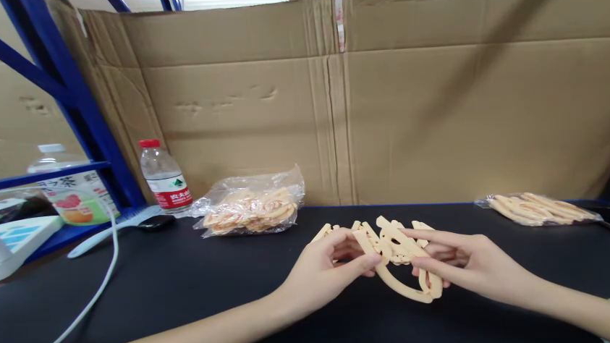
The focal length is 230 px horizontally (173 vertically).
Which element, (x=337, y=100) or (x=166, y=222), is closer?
(x=337, y=100)

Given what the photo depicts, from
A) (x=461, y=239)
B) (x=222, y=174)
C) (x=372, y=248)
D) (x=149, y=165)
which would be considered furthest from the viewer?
(x=222, y=174)

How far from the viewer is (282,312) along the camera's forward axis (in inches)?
7.57

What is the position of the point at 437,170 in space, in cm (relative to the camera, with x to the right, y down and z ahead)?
(30.2, -0.3, 48.2)

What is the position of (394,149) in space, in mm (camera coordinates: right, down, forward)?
(197, -65, 481)

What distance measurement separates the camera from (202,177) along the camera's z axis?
62.1 centimetres

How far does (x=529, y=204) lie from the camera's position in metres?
0.42

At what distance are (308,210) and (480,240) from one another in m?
0.40

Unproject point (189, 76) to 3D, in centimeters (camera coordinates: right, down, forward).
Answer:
(-23.2, -26.1, 54.4)

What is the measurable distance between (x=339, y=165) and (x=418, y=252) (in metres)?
0.33

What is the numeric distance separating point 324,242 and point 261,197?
12.10 inches

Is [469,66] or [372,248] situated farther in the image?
[469,66]

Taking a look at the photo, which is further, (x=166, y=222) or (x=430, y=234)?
(x=166, y=222)

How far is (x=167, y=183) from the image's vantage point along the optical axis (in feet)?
1.77

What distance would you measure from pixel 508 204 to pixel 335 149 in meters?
0.42

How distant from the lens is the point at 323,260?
0.23 metres

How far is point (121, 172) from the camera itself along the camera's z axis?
59.0cm

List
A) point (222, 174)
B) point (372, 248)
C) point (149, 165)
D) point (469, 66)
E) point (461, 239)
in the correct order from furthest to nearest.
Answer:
point (222, 174) → point (149, 165) → point (469, 66) → point (372, 248) → point (461, 239)

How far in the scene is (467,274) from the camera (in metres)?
0.19

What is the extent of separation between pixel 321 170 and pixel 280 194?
0.12 meters

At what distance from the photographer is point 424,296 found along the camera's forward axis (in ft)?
0.74

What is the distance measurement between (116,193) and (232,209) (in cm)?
32.5

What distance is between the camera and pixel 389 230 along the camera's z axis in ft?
0.81
